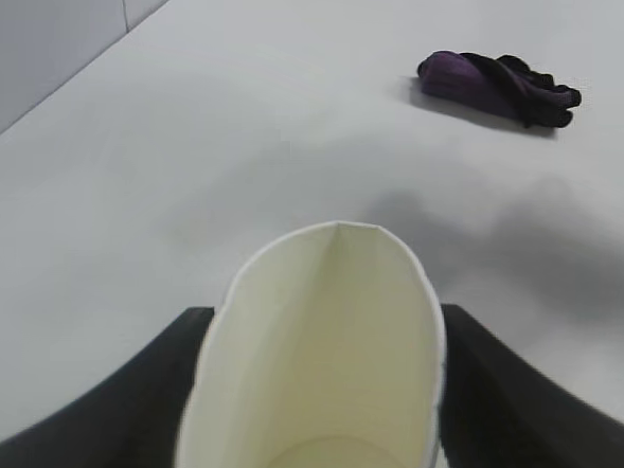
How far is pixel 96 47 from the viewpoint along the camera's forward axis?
0.452 m

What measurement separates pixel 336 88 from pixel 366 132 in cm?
5.9

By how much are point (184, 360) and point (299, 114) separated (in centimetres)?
34.5

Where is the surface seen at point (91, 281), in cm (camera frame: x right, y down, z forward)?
(-12.8, 2.7, 32.4)

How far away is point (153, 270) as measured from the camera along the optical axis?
0.331m

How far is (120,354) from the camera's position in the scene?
300 millimetres

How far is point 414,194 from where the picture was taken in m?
0.379

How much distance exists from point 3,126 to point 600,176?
0.434 meters

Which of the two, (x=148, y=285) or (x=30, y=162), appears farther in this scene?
(x=30, y=162)

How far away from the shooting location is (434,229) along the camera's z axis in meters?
0.363

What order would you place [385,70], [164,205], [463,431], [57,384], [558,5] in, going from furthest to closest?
1. [558,5]
2. [385,70]
3. [164,205]
4. [57,384]
5. [463,431]

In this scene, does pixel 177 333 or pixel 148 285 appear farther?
pixel 148 285

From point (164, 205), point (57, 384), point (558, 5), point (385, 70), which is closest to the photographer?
point (57, 384)

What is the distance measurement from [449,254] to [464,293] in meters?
0.029

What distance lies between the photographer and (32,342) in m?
0.301

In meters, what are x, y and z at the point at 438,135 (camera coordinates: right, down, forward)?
(0.097, -0.076, 0.415)

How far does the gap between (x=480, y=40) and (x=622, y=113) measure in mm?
139

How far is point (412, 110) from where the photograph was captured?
16.95 inches

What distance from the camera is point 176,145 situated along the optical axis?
395 millimetres

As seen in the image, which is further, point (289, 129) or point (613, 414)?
point (289, 129)

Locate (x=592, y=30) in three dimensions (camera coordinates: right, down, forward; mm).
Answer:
(276, -201, 528)

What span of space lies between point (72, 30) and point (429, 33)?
0.999 feet

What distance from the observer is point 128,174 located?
0.374 meters
